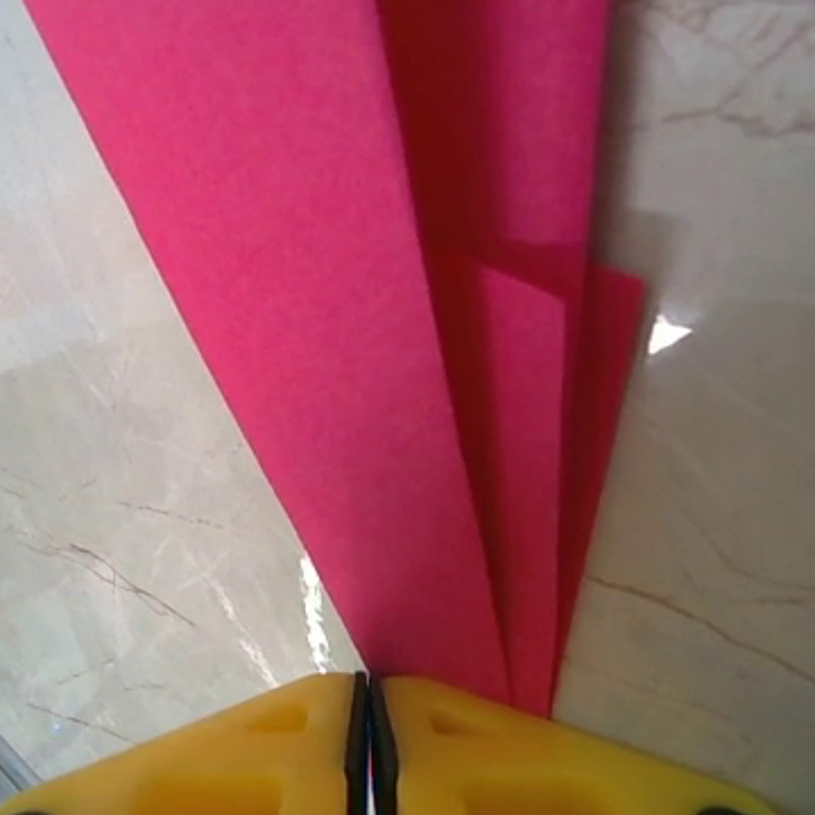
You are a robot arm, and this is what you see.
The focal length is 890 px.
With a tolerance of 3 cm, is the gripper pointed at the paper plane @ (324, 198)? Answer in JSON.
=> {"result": false}
